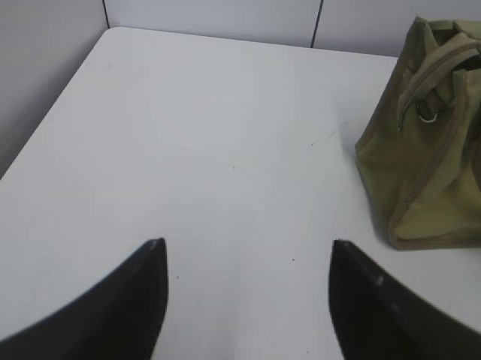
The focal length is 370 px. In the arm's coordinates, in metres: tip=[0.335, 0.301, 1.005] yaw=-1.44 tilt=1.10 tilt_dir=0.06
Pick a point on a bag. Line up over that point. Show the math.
Bag: pixel (428, 150)
Spot straight below the gripper: below the image
Gap right in the image: about 0.207 m
Gap up in the image: about 0.217 m
Image right, in the arm's axes = (cos(yaw), sin(yaw)) = (cos(-1.44), sin(-1.44)) = (0.130, -0.991)
Image up, in the arm's axes = (-sin(yaw), cos(yaw)) = (0.991, 0.130)
Move = gap right * image right + gap up * image up = 0.207 * (0.130, -0.991) + 0.217 * (0.991, 0.130) = (0.242, -0.177) m
Target = tip + move = (0.335, 0.301) + (0.242, -0.177) = (0.577, 0.124) m
Distance to move = sqrt(0.242^2 + (-0.177)^2) = 0.300 m
Lined up already (within 0.02 m)? 0.300 >= 0.02, so no
